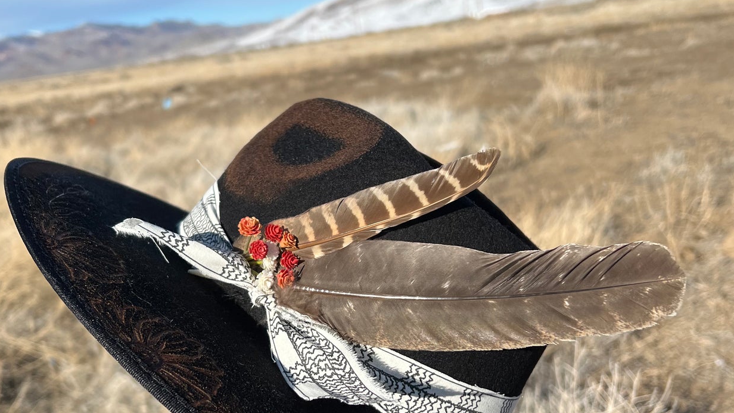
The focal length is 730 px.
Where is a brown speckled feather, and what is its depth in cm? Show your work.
Position in the image: (486, 295)
Edges: (276, 295), (683, 288)
Span in the image = sqrt((683 - 276)^2 + (295 - 288)^2) = 407 px
Physical span ≈ 19.1 cm
Distance = focal length * physical span / span in the image = 730 * 19.1 / 407 = 34.3 cm
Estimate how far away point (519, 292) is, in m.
0.341
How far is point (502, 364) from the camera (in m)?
0.380
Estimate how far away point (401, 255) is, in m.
0.357
